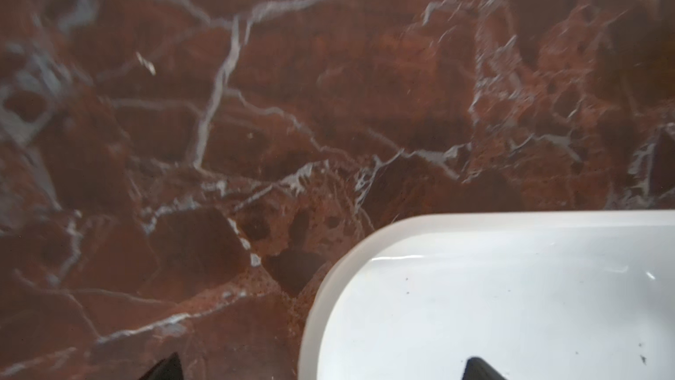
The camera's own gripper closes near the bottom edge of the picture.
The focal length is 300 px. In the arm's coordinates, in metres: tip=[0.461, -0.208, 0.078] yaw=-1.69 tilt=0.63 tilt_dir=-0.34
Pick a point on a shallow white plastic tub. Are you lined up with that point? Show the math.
Shallow white plastic tub: at (597, 303)
Spot straight below the gripper: (301, 325)
Offset right in the image ~ 0.181 m
Offset up in the image ~ 0.007 m
Image right, in the arm's axes = (cos(yaw), sin(yaw)) = (cos(-1.69), sin(-1.69)) = (-0.119, -0.993)
Image up, in the arm's axes = (-sin(yaw), cos(yaw)) = (0.993, -0.119)
Move = offset right * image right + offset up * image up = 0.181 * (-0.119, -0.993) + 0.007 * (0.993, -0.119) = (-0.015, -0.181) m
Target = tip + move = (0.461, -0.208) + (-0.015, -0.181) = (0.446, -0.389) m
Length of the move = sqrt((-0.015)**2 + (-0.181)**2) = 0.182 m
Lined up (within 0.02 m)? 0.182 >= 0.02, so no
